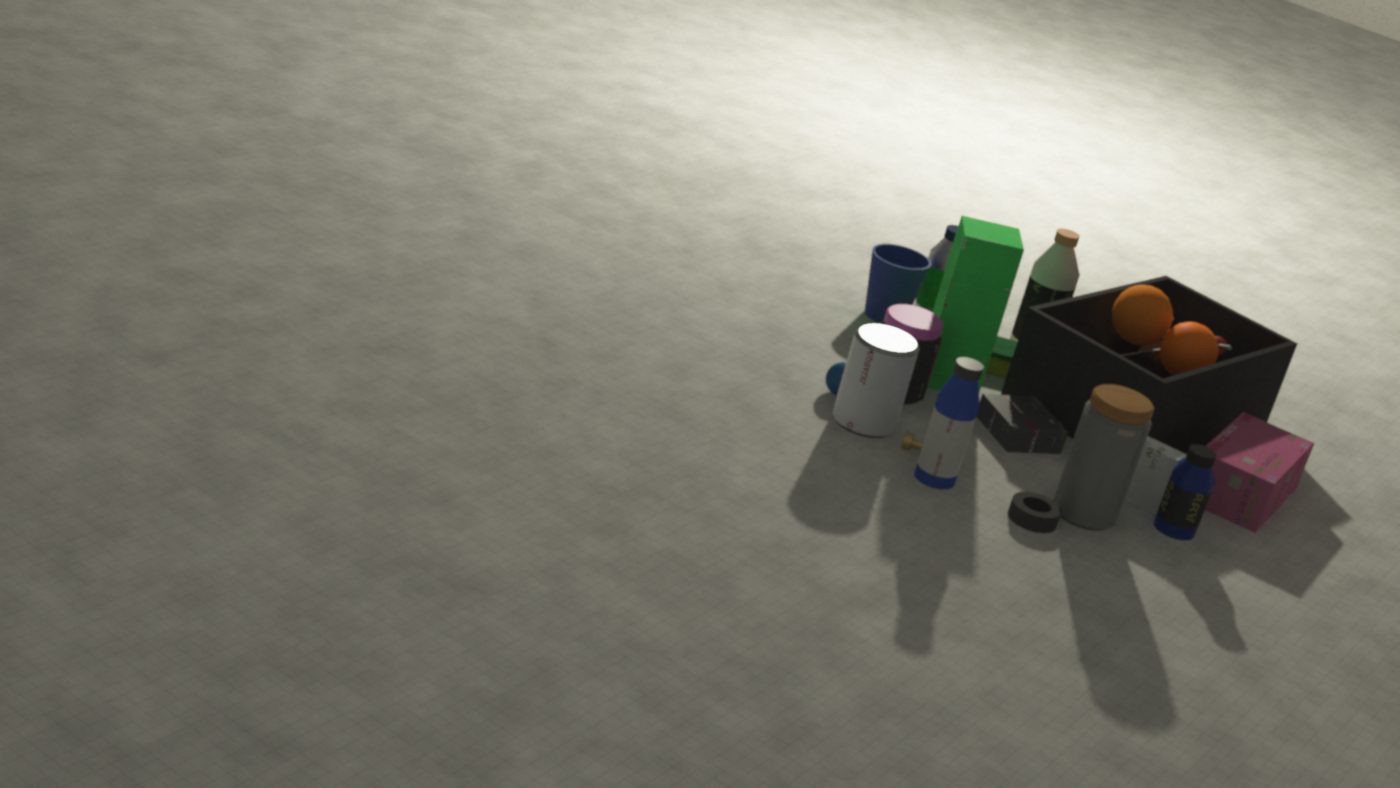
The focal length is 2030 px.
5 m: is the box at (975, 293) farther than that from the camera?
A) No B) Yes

A) No

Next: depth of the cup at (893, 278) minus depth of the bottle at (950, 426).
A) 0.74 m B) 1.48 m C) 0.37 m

C) 0.37 m

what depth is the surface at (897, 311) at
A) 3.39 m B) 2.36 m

B) 2.36 m

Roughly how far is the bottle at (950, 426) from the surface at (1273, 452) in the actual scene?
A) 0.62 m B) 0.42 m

B) 0.42 m

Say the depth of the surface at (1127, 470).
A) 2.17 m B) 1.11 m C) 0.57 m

A) 2.17 m

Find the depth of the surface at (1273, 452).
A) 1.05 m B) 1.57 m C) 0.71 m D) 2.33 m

D) 2.33 m

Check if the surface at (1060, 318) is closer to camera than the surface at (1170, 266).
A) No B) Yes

B) Yes

